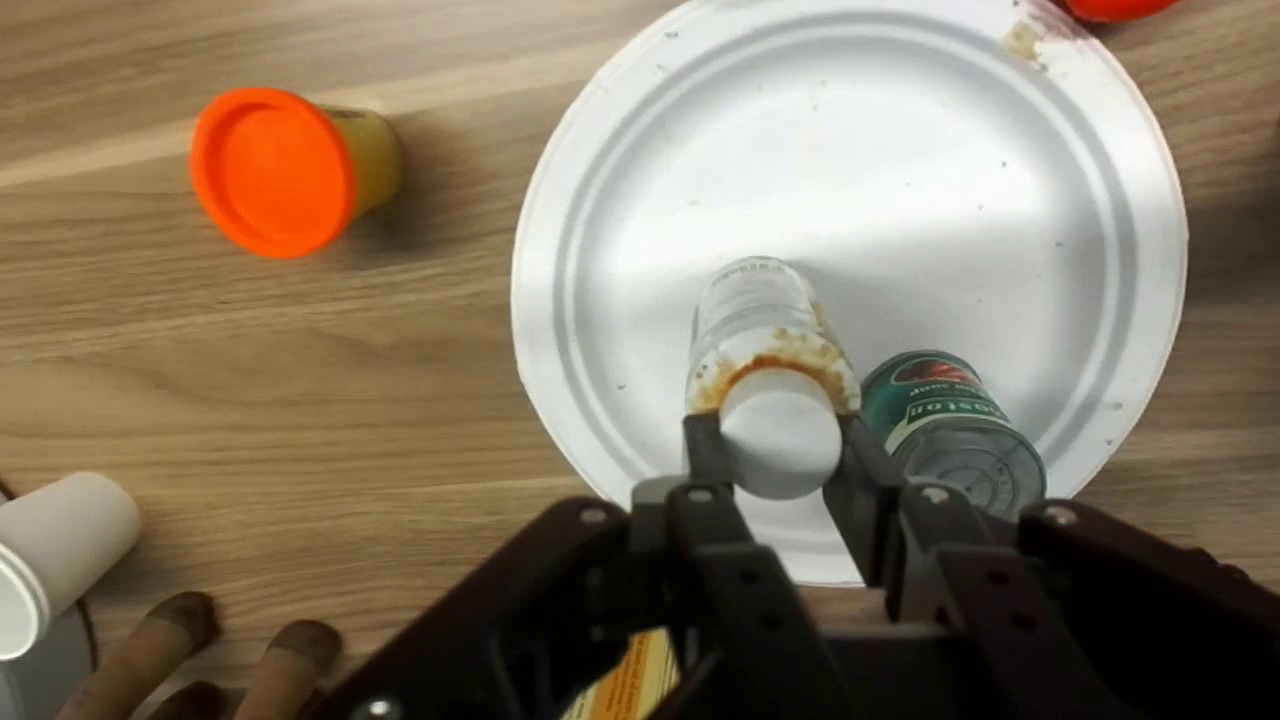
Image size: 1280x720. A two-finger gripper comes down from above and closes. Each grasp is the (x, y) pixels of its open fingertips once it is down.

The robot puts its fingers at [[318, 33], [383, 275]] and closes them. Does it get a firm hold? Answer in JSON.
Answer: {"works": true}

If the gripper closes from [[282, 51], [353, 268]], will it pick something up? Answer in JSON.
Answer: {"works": true}

